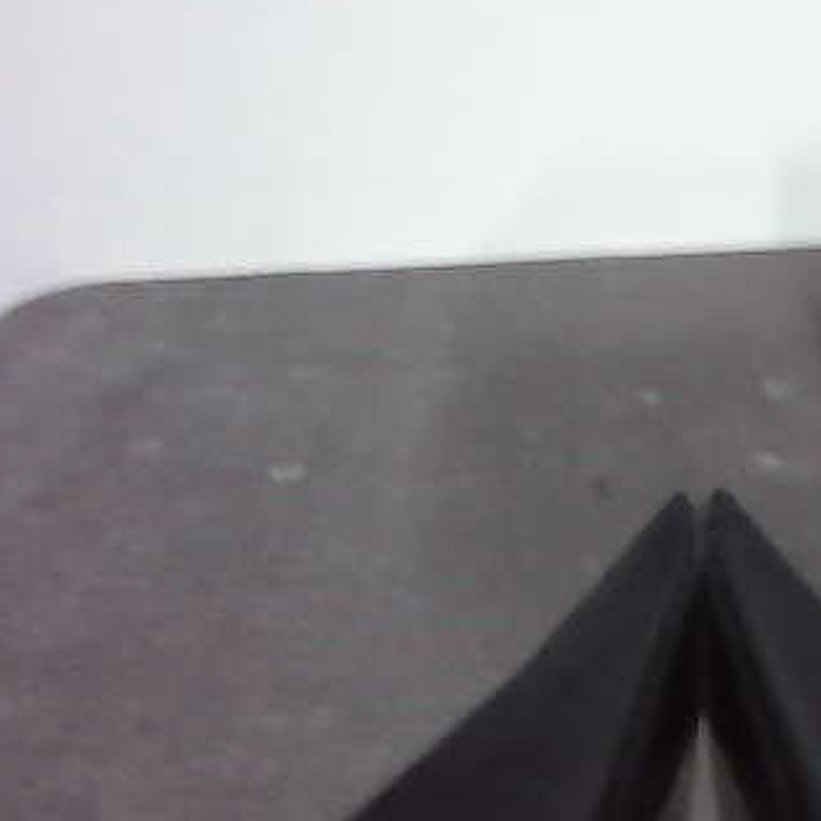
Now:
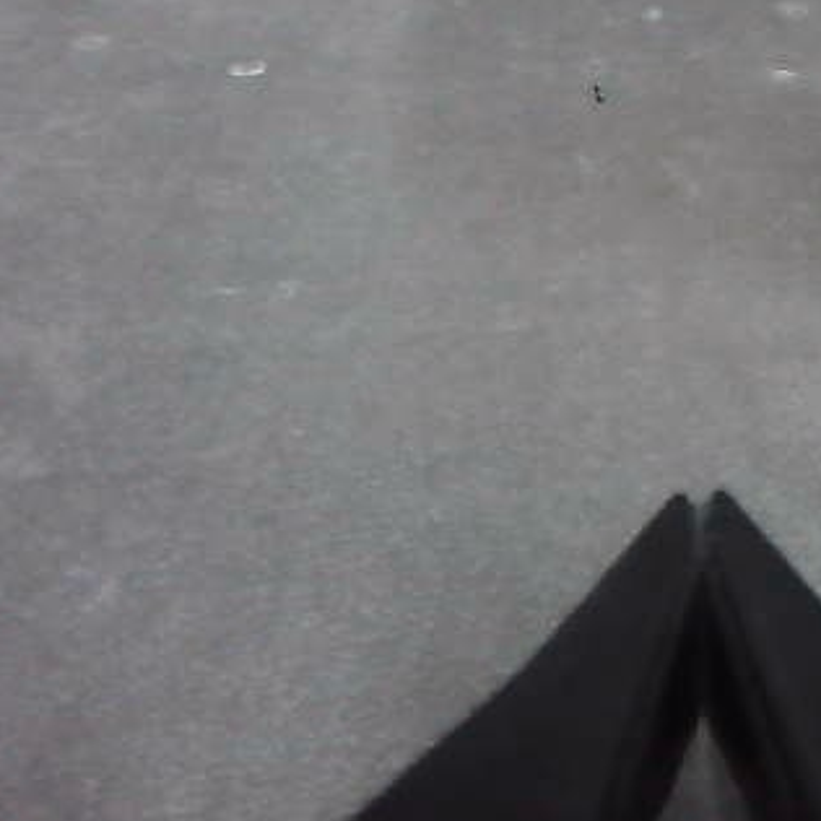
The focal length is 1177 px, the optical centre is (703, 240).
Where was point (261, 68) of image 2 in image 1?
[298, 470]
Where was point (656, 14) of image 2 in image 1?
[653, 397]
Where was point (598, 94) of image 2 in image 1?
[603, 488]
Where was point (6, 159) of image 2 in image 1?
[69, 579]
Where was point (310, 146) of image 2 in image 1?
[343, 556]
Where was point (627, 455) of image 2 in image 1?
out of view
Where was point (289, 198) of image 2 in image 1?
[324, 615]
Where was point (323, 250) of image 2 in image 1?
[355, 673]
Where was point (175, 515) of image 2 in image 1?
out of view
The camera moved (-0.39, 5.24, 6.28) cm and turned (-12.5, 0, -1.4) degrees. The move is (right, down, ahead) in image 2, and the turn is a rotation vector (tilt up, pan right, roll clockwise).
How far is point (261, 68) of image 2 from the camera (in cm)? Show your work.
Match in image 1: (298, 470)
Lens distortion: small
Corrected for the turn = (298, 470) rotated by (12.5, 0, 1.4) degrees = (303, 201)
Shift in y = 201 - 68 = 133 px
Pixels from centre = 201 - 240 = -39 px
Depth = (focal length * move down - pixels from centre * move ahead) / shift = (1177 * 5.24 - (-39) * 6.28) / 133 = (6167.48 - (-244.92)) / 133 = 6412.4 / 133 = 48.2 cm
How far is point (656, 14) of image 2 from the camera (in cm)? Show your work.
Match in image 1: (653, 397)
Lens distortion: small
Corrected for the turn = (653, 397) rotated by (12.5, 0, 1.4) degrees = (653, 138)
Shift in y = 138 - 14 = 124 px
Pixels from centre = 138 - 240 = -102 px
Depth = (focal length * move down - pixels from centre * move ahead) / shift = (1177 * 5.24 - (-102) * 6.28) / 124 = (6167.48 - (-640.56)) / 124 = 6808.04 / 124 = 54.9 cm
